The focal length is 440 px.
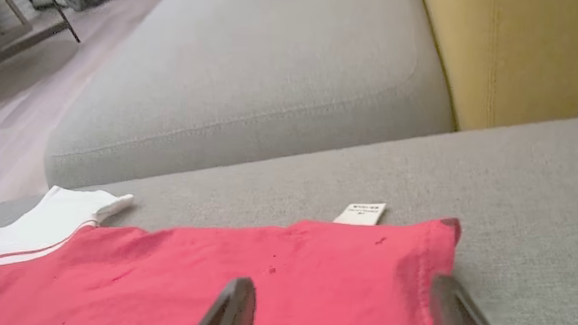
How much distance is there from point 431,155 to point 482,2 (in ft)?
0.572

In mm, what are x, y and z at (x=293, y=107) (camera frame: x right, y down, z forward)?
(7, -62, 539)

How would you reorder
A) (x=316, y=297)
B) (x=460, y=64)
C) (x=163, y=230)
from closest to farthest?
1. (x=316, y=297)
2. (x=163, y=230)
3. (x=460, y=64)

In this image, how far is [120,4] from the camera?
9.620 feet

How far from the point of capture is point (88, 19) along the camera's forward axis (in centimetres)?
285.7

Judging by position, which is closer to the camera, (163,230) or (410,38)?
(163,230)

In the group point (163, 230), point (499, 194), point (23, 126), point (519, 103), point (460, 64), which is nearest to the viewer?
point (499, 194)

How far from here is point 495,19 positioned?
412 millimetres

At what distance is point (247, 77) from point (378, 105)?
0.172m

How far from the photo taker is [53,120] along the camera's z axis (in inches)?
67.47

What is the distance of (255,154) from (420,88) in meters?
0.212

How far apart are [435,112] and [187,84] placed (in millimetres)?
319

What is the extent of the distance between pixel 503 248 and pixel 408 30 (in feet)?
1.465

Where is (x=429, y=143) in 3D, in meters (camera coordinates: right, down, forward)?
(0.115, -0.016, 0.360)

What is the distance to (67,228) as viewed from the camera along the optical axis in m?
0.378

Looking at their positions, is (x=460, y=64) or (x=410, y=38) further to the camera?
(x=410, y=38)

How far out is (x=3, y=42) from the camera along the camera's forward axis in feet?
9.484

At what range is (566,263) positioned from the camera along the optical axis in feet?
0.690

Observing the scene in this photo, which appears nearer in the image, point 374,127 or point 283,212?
point 283,212

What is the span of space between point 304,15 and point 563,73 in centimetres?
37.9

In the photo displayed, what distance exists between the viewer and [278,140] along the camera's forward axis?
0.543 metres

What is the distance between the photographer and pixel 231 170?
0.413 m

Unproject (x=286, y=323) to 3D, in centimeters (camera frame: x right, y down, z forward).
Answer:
(-0.2, 8.4, 22.1)
